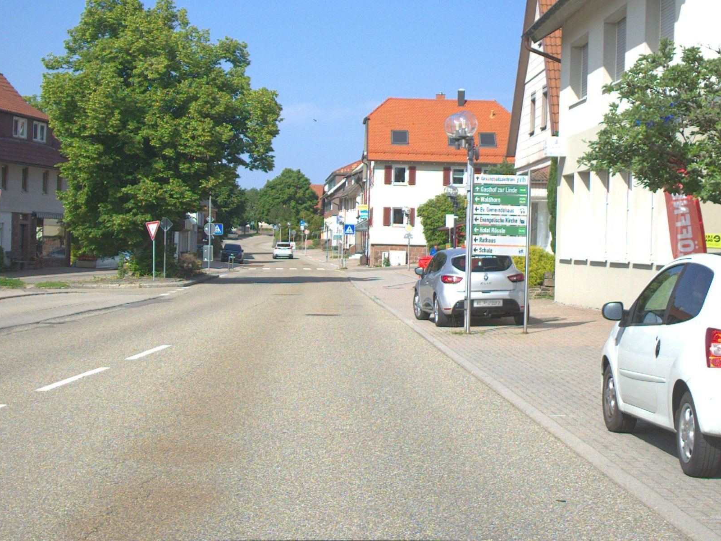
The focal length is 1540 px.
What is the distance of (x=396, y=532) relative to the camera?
8.44 m

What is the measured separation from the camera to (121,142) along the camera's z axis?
62.1m

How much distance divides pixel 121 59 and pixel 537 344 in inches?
1640

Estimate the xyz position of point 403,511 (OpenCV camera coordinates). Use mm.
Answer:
(258, 1412, 9144)

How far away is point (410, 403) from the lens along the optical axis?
15329 millimetres

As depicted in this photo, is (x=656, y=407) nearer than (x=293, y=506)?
No

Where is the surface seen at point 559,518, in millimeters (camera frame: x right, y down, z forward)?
(1145, 1418, 8904)

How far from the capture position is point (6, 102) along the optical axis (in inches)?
3076

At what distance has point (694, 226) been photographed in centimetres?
2312

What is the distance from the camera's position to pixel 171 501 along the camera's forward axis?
372 inches

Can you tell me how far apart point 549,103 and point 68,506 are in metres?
41.8

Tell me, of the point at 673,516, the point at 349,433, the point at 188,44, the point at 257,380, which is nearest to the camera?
the point at 673,516

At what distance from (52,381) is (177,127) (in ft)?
143

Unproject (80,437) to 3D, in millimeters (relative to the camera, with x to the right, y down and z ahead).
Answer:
(-2290, 1354, 12599)

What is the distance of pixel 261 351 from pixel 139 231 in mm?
40144

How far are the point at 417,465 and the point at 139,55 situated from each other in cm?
5340

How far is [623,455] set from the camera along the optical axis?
11.4 meters

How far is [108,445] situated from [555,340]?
1405 centimetres

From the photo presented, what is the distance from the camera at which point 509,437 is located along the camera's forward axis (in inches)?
497

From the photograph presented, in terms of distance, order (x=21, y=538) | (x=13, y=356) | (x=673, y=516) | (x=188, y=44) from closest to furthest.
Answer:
(x=21, y=538)
(x=673, y=516)
(x=13, y=356)
(x=188, y=44)

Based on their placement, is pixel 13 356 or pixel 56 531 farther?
pixel 13 356

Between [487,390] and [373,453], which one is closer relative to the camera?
[373,453]

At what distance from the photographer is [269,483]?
10.1 metres
